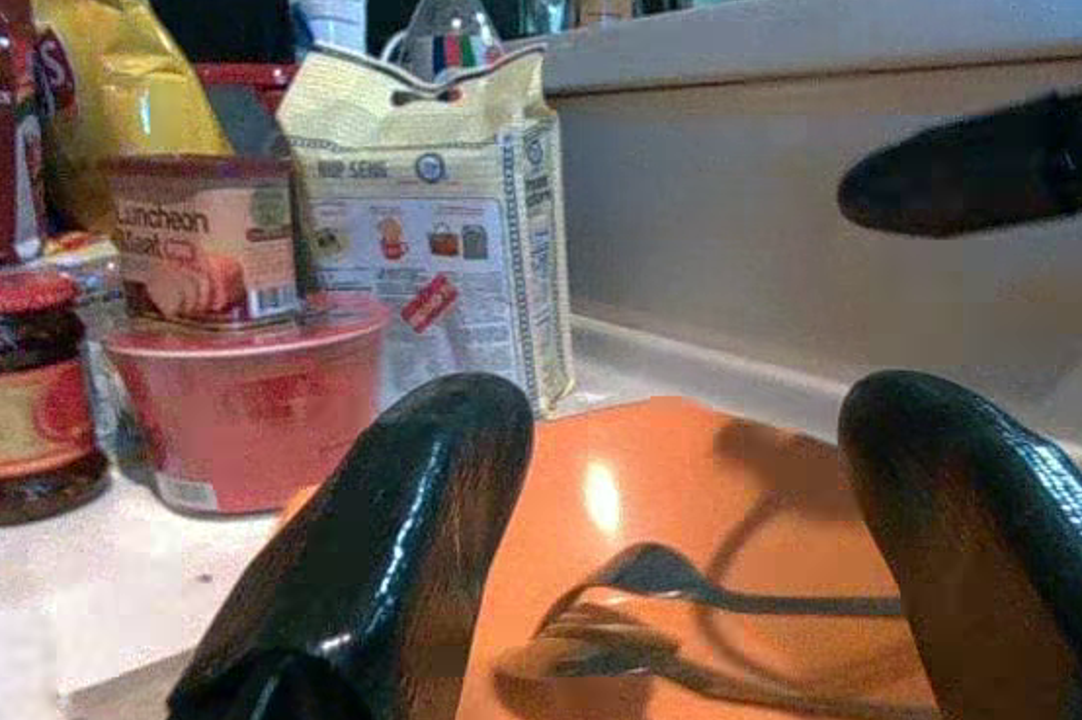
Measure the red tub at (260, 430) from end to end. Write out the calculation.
True span ≈ 6.7 cm
Edge pixels: (246, 327), (271, 510)
Span in pixels = √((271 - 246)² + (510 - 327)²) = 185 px
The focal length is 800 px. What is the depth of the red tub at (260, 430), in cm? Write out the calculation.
Depth = focal length · true span / span in pixels = 800 · 6.7 / 185 = 29.0 cm
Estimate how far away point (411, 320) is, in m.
0.337
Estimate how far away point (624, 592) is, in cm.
22.9
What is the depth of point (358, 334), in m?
0.292
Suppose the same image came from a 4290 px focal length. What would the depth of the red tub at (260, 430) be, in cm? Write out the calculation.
Depth = focal length · true span / span in pixels = 4290 · 6.7 / 185 = 155.4 cm
